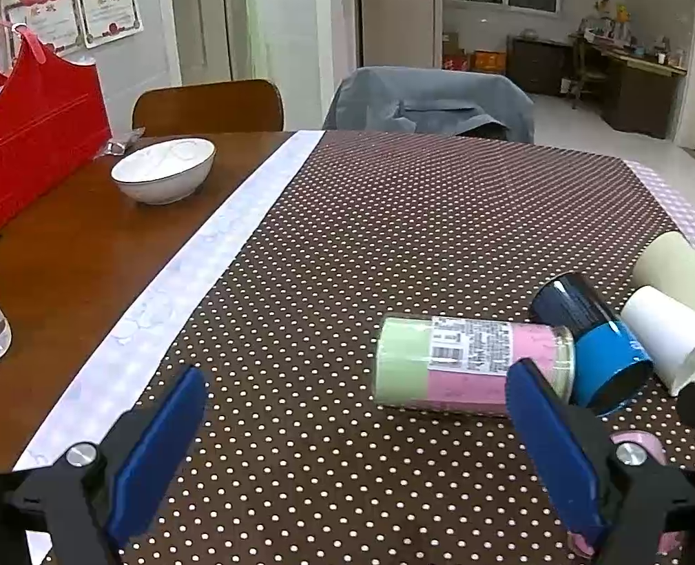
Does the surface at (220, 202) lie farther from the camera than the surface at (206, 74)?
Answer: no
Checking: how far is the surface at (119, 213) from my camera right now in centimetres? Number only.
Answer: 57.7
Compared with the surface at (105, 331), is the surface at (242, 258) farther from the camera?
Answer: yes
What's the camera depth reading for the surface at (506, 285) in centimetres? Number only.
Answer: 41.3
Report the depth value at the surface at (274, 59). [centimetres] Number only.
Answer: 216.1
